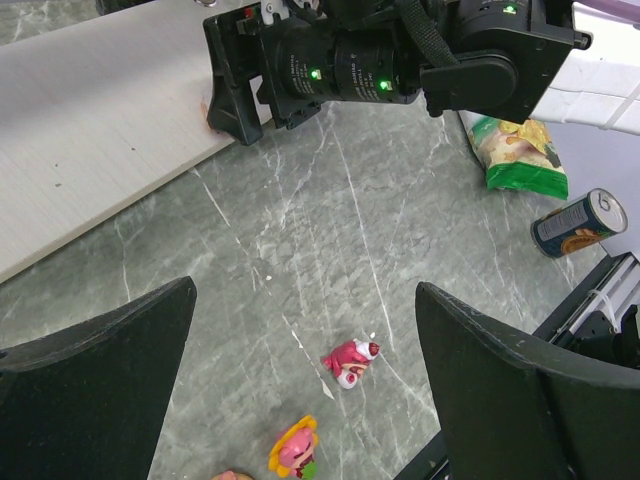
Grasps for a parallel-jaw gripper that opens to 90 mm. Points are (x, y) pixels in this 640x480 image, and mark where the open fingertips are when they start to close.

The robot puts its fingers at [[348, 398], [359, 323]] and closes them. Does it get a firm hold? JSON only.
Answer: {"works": true}

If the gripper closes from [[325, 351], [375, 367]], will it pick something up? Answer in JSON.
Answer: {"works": true}

